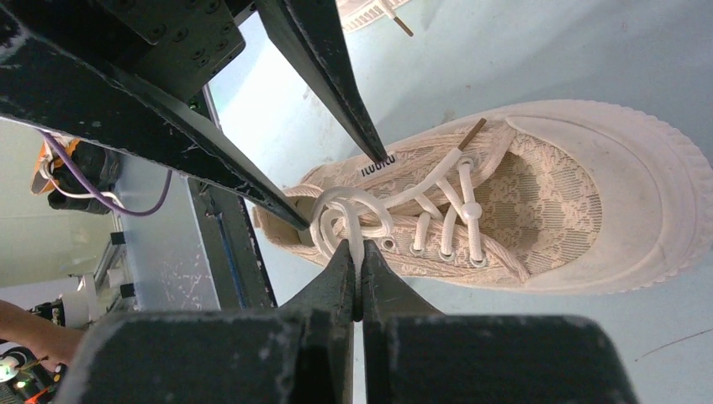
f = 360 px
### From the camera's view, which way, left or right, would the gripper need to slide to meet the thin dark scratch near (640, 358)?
Right.

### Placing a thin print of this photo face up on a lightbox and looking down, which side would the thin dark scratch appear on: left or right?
Right.

